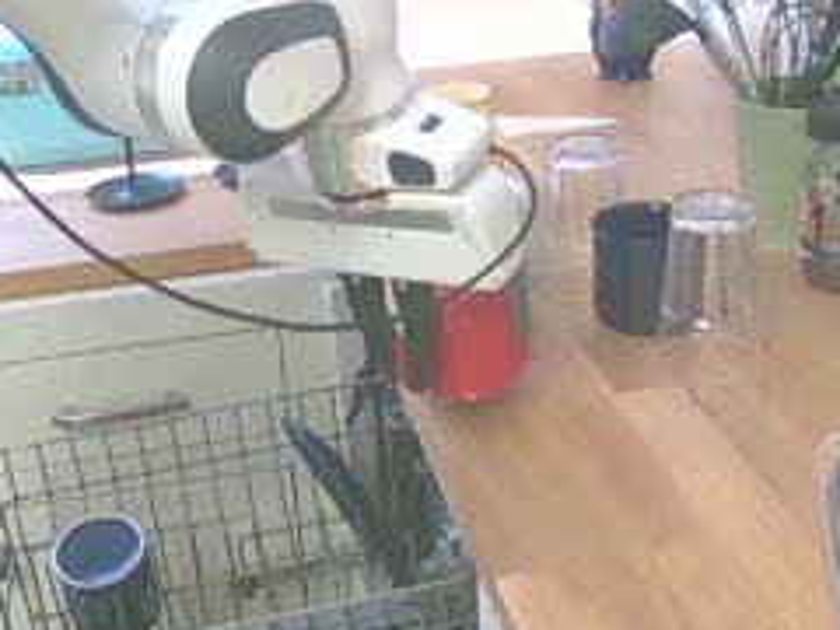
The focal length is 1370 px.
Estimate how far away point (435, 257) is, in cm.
88.5
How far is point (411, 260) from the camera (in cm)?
89.7
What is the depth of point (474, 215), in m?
0.844
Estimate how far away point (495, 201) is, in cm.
85.4
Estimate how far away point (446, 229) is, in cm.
86.9
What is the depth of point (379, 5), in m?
0.816
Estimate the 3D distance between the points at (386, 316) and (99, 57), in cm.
27.0
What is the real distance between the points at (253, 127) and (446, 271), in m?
0.187
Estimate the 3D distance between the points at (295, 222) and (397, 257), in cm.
7.8
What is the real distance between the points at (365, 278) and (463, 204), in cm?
12.2
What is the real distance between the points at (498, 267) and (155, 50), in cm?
25.2
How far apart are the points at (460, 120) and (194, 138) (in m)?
0.178
